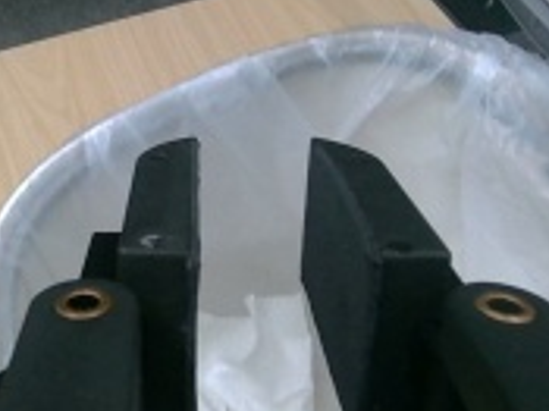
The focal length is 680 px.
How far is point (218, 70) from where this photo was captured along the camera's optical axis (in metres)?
0.235

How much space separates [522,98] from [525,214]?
4.1 cm

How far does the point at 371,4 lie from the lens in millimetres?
625

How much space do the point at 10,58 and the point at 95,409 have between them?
0.547 m

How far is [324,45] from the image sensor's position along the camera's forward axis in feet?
0.821

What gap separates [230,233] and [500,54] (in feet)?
0.394

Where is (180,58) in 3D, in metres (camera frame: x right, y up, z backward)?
(-0.080, 0.124, -0.564)

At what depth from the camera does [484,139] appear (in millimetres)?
257

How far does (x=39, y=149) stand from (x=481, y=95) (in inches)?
13.79

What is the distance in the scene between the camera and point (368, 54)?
0.256 m

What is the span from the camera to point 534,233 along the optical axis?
10.08 inches

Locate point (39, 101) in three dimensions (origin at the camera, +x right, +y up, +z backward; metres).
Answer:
(-0.188, 0.082, -0.522)

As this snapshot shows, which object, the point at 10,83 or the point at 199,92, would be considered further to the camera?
the point at 10,83

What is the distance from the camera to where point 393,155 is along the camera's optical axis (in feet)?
0.940

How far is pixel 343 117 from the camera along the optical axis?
0.264 meters

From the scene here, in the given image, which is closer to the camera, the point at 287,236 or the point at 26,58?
the point at 287,236

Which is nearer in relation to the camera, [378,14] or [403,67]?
[403,67]
